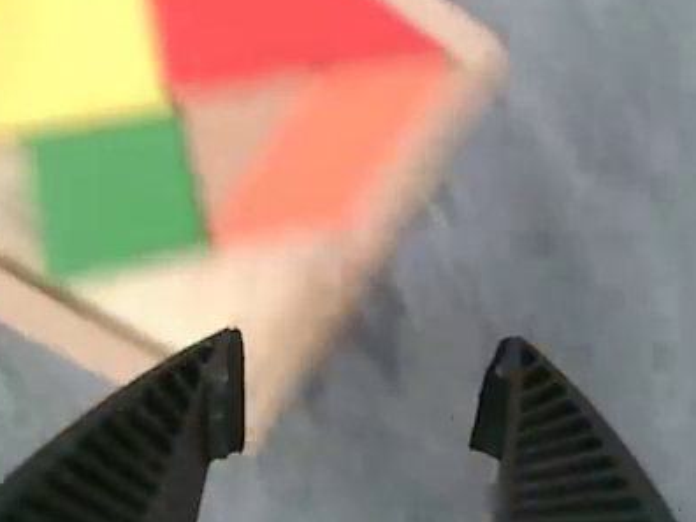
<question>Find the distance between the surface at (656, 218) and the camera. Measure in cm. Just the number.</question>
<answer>22.4</answer>
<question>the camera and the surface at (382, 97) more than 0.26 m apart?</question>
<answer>no</answer>
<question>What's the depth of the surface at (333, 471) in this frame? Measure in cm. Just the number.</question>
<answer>19.9</answer>
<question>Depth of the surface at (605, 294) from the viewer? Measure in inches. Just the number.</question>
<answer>8.7</answer>
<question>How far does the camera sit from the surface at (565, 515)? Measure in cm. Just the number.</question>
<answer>9.3</answer>
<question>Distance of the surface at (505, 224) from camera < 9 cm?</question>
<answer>no</answer>
